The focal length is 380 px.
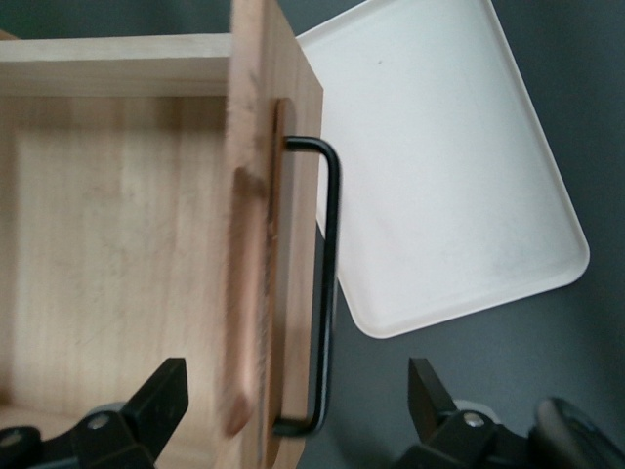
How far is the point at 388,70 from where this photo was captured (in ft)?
1.465

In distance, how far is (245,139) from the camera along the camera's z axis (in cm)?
15.9

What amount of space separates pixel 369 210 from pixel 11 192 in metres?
0.352

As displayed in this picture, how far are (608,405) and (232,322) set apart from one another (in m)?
0.455

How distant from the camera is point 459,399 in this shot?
0.445 metres

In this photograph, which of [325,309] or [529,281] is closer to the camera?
[325,309]

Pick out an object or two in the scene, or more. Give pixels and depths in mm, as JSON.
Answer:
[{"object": "handle", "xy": [331, 253], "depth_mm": 198}]

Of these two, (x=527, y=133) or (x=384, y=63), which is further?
(x=384, y=63)

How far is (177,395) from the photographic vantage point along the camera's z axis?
13.2 cm

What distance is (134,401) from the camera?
0.362 ft

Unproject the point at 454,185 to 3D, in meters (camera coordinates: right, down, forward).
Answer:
(0.159, -0.057, 0.434)

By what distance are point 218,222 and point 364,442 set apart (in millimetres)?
365

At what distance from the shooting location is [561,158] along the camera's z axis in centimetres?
40.6

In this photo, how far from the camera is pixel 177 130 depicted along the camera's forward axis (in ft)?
0.909

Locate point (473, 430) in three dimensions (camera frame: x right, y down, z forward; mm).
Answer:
(38, 47, 91)

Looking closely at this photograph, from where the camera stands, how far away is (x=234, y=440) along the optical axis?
170 mm

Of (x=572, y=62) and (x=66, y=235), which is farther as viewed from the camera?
(x=572, y=62)

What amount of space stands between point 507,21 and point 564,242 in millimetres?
253
